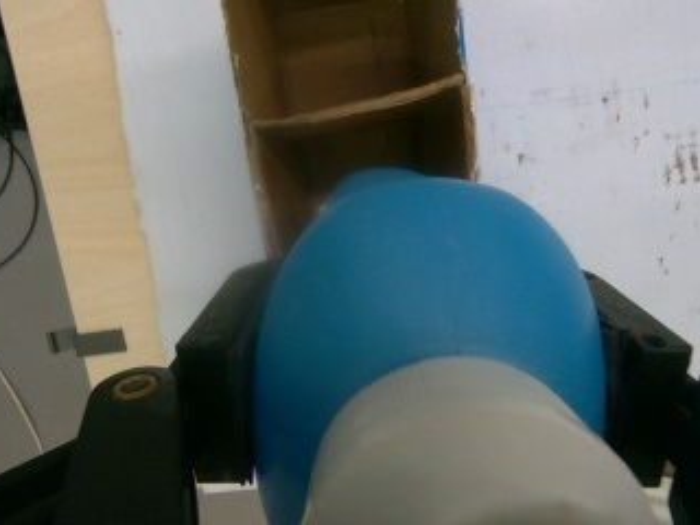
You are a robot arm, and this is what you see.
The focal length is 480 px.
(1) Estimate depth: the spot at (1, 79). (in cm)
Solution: 103 centimetres
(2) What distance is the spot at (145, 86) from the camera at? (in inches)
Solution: 15 inches
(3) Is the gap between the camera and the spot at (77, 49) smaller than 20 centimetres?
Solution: No
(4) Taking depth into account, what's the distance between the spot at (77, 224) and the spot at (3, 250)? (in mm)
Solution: 912 millimetres
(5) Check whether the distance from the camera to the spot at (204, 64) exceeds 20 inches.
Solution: No
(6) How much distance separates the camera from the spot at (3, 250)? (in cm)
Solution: 112 centimetres
